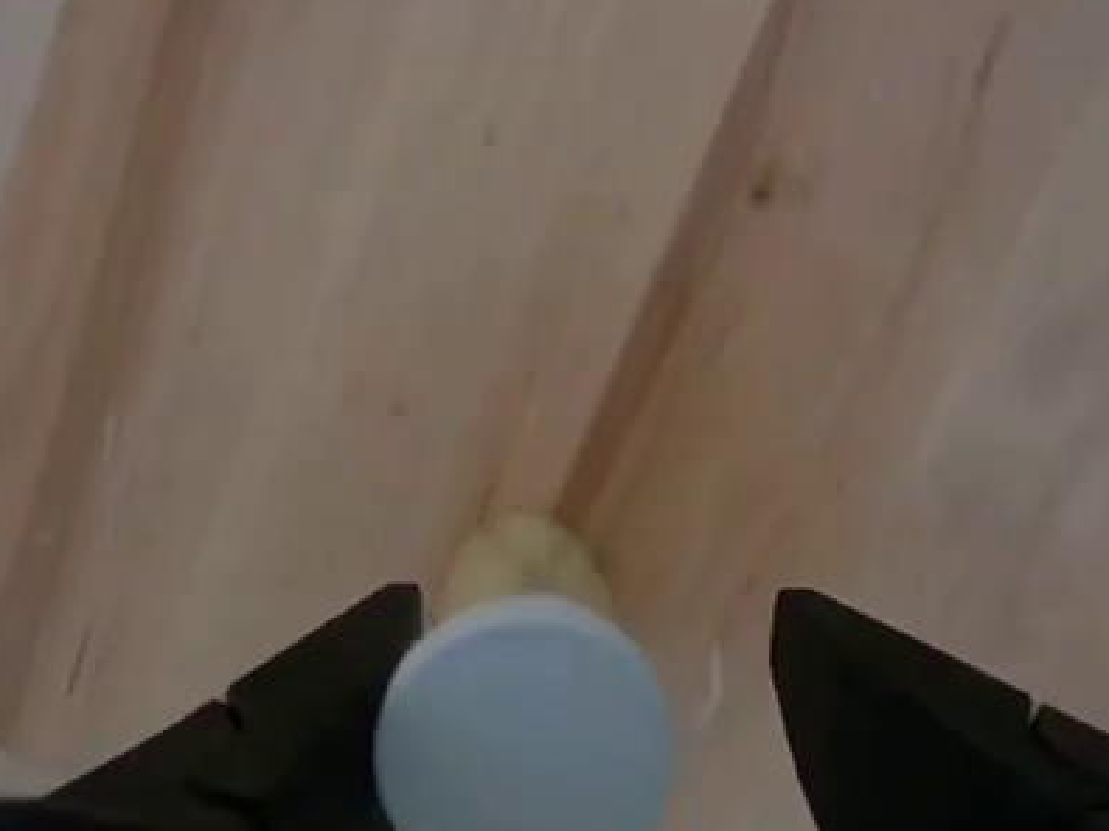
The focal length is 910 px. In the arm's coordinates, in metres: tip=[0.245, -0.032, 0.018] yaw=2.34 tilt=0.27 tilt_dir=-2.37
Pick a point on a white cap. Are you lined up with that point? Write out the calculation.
White cap: pixel (526, 728)
Going straight down, the gripper lands at: (612, 638)
Gap right in the image ≈ -0.010 m
Gap up in the image ≈ -0.002 m
Image right, in the arm's axes = (cos(yaw), sin(yaw)) = (cos(2.34), sin(2.34)) = (-0.696, 0.718)
Image up, in the arm's axes = (-sin(yaw), cos(yaw)) = (-0.718, -0.696)
Move = gap right × image right + gap up × image up = -0.010 × (-0.696, 0.718) + (-0.002) × (-0.718, -0.696) = (0.008, -0.006) m
Goal = tip + move = (0.245, -0.032) + (0.008, -0.006) = (0.253, -0.038) m
Distance to move = √(0.008² + (-0.006)²) = 0.010 m
Lined up (within 0.02 m)? 0.010 < 0.02, so yes
